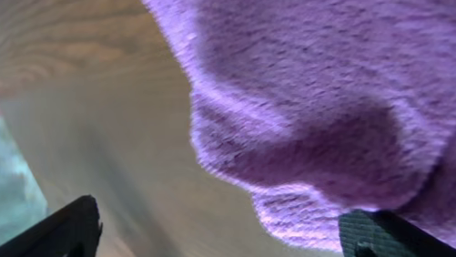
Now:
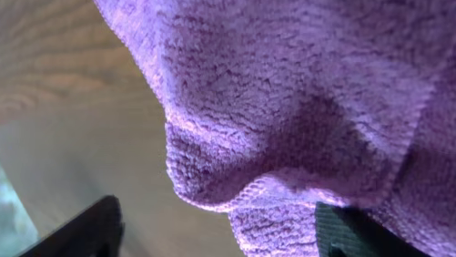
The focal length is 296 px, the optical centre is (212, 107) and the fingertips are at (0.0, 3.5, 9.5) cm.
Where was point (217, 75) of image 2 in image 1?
[251, 41]
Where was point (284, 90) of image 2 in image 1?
[324, 60]
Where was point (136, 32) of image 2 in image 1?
out of view
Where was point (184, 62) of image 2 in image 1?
[218, 26]
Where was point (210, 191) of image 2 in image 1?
[237, 164]
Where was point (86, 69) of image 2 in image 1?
[105, 38]
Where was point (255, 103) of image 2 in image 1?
[290, 73]
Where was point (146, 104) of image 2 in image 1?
[167, 75]
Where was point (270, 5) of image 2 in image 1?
out of view
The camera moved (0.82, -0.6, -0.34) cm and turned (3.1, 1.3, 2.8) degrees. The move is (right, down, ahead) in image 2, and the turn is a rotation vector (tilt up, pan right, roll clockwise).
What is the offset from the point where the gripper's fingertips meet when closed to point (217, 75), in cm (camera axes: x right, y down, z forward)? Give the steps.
In image 1: (251, 41)
Lens distortion: small
With the camera's turn undone = (251, 41) rotated by (-3.1, -1.3, -2.8) degrees = (241, 56)
Shift in x = 241 - 217 = 24 px
Pixels from centre = 241 - 212 = 29 px
Depth = (focal length * move right - pixels from centre * move ahead) / shift = (296 * 0.82 - 29 * (-0.34)) / 24 = (242.72 - (-9.86)) / 24 = 252.58 / 24 = 10.5 cm
Right of the camera = (x - centre x) * depth / focal length = (217 - 212) * 10.5 / 296 = 0.2 cm
Down from the camera = (y - centre y) * depth / focal length = (75 - 107) * 10.5 / 296 = -1.1 cm
Offset = (right, down, depth) - fingertips = (0.2, -1.1, 10.5) - (0.0, 3.5, 9.5) = (0.2, -4.6, 1.0) cm
Between the fingers? no
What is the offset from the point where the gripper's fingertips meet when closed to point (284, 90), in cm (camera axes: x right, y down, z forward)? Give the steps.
In image 1: (324, 60)
Lens distortion: small
With the camera's turn undone = (324, 60) rotated by (-3.1, -1.3, -2.8) degrees = (314, 71)
Shift in x = 314 - 284 = 30 px
Pixels from centre = 314 - 212 = 102 px
Depth = (focal length * move right - pixels from centre * move ahead) / shift = (296 * 0.82 - 102 * (-0.34)) / 30 = (242.72 - (-34.68)) / 30 = 277.4 / 30 = 9.2 cm
Right of the camera = (x - centre x) * depth / focal length = (284 - 212) * 9.2 / 296 = 2.2 cm
Down from the camera = (y - centre y) * depth / focal length = (90 - 107) * 9.2 / 296 = -0.5 cm
Offset = (right, down, depth) - fingertips = (2.2, -0.5, 9.2) - (0.0, 3.5, 9.5) = (2.2, -4.0, -0.3) cm
Between the fingers? no
